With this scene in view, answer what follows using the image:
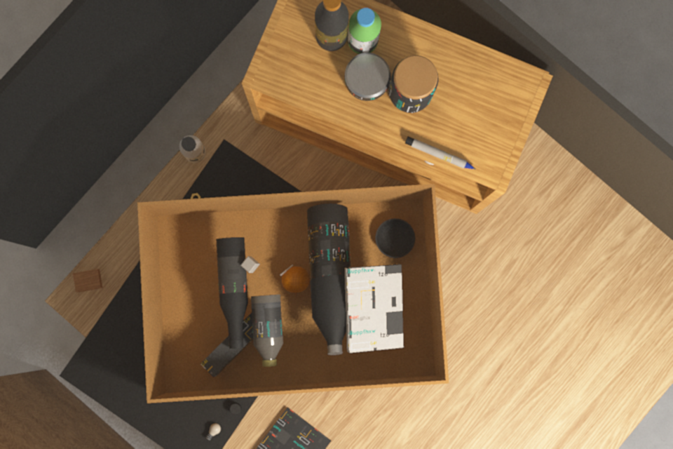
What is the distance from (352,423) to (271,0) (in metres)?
1.353

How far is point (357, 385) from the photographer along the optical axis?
7.296 feet

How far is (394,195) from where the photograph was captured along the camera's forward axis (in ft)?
7.668

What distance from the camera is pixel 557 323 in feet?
7.979

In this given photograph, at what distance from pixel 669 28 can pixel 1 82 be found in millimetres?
1956

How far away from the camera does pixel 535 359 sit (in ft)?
7.954

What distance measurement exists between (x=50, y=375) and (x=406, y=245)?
1.197m

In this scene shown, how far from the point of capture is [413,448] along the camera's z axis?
2405 mm

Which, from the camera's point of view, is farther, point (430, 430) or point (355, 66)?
point (430, 430)

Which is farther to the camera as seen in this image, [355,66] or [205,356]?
[205,356]

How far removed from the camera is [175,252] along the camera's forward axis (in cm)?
243.5

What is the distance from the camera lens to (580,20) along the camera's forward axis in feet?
10.488

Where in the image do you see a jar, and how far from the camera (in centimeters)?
(413, 83), 194.2 centimeters

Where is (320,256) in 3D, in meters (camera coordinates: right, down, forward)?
(-0.033, 0.066, 2.302)

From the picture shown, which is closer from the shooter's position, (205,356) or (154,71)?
(205,356)

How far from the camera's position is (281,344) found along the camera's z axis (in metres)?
2.293

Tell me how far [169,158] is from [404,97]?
1333 mm

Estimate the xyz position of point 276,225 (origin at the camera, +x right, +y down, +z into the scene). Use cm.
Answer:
(-13.2, 0.2, 244.3)
